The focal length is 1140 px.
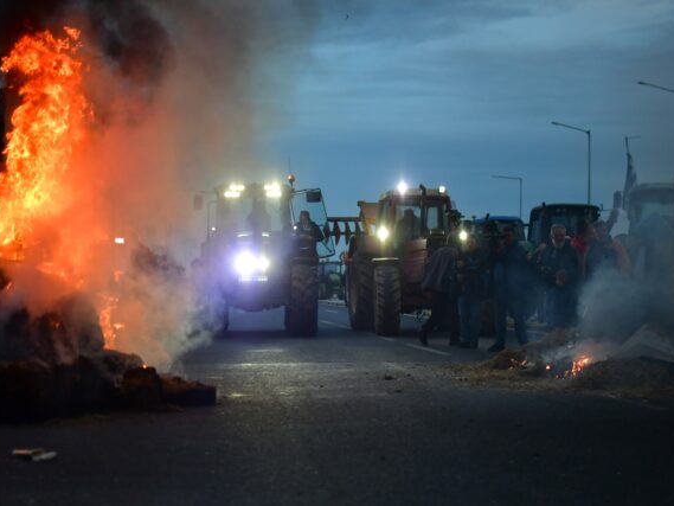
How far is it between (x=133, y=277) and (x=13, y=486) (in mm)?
9128

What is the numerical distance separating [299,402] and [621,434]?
3.47 metres

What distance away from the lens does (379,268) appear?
2275 centimetres

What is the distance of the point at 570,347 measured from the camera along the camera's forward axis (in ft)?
47.4

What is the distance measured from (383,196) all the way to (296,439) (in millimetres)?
16751

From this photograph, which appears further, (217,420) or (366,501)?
(217,420)

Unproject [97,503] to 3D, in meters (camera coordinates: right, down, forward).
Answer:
(-1.38, 1.44, 6.55)

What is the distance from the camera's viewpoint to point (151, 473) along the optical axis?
24.6ft

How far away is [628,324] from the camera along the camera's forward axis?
14701 millimetres

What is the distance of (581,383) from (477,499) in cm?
646

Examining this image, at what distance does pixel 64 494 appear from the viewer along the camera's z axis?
6794 mm

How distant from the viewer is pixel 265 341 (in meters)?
21.4

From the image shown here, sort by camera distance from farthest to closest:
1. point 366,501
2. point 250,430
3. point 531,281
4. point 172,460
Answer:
1. point 531,281
2. point 250,430
3. point 172,460
4. point 366,501

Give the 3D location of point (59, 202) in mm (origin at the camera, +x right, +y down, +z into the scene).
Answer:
(-3115, -572, 12759)

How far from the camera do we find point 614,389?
12.5 m

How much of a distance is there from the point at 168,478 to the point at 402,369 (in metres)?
8.08

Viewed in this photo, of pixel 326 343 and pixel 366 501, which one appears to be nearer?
pixel 366 501

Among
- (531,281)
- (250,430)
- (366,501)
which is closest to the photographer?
(366,501)

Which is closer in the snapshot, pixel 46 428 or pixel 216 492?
pixel 216 492

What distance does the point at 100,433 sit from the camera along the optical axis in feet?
30.7

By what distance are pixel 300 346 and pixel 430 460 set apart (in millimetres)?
11839

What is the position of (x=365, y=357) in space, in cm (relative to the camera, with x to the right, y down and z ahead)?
(43, 159, 1728)

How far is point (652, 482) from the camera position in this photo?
285 inches
